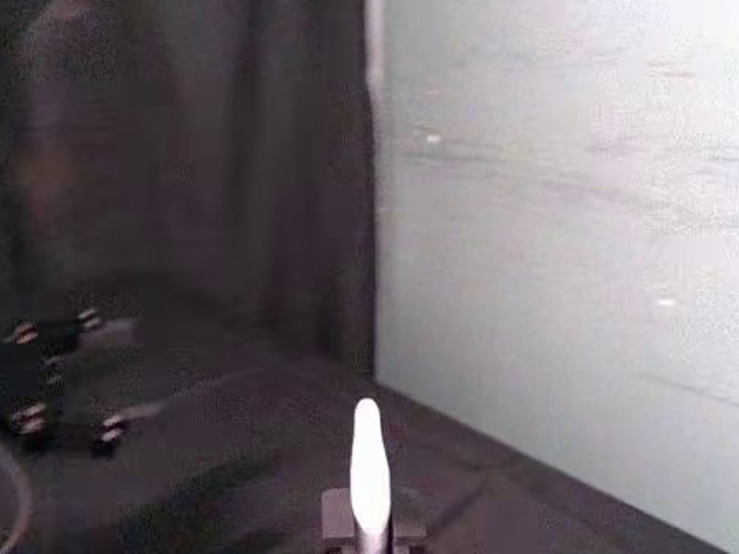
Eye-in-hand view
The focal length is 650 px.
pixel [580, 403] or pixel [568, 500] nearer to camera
Pixel [568, 500]
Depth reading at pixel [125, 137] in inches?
About 29.3 in
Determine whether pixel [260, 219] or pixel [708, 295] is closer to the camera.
Pixel [708, 295]
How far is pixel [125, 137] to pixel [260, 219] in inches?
About 8.3 in
